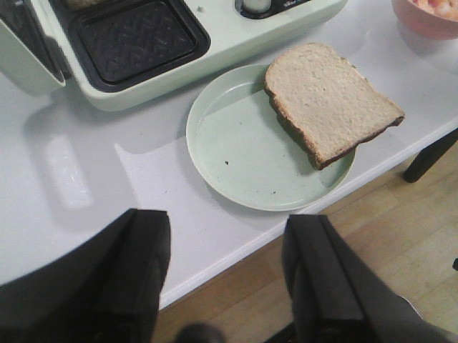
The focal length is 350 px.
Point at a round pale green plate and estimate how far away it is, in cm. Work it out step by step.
Pixel: (245, 156)
Opposite edges: (202, 91), (315, 201)
Apparent size = √((315 − 202)² + (201 − 91)²) = 158 px
True size ≈ 17.5 cm
Depth = focal length × true size ÷ apparent size = 350 × 17.5 ÷ 158 = 38.8 cm
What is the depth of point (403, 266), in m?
1.111
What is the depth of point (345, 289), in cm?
7.9
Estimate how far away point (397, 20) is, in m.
0.493
